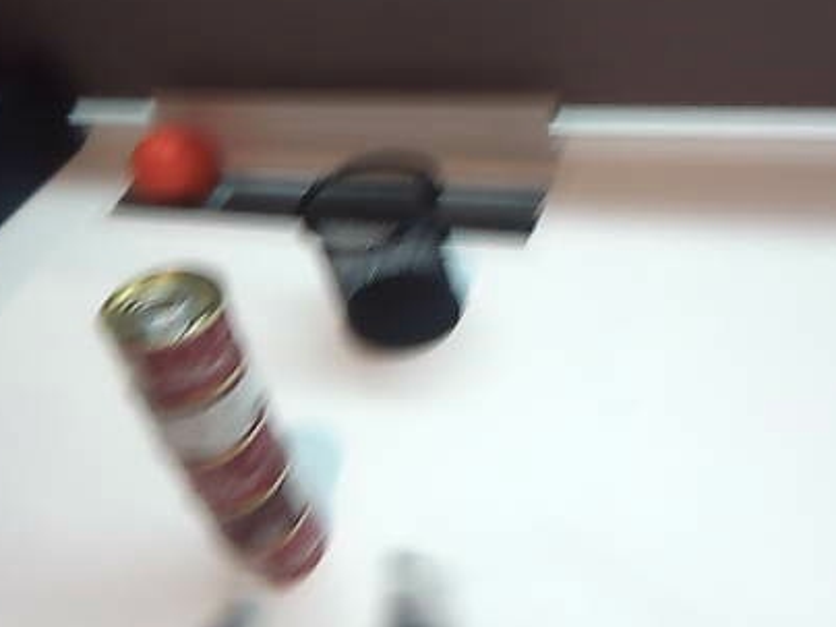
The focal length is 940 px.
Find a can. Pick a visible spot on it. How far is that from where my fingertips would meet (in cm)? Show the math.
Where the fingertips would meet: at (323, 613), depth ≈ 9.6 cm
Can: at (166, 321), depth ≈ 39.4 cm
Ahead = object depth - fingertip depth = 39.4 - 9.6 = 29.8 cm
Right of the fingertips ≈ -9.3 cm
Down from the fingertips ≈ -0.6 cm
Straight-line distance = √(ahead² + right² + down²) = √(29.8² + (-9.3)² + (-0.6)²) = 31.2 cm
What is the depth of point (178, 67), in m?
0.85
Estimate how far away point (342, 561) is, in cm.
49.6
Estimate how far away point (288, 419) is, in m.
0.58
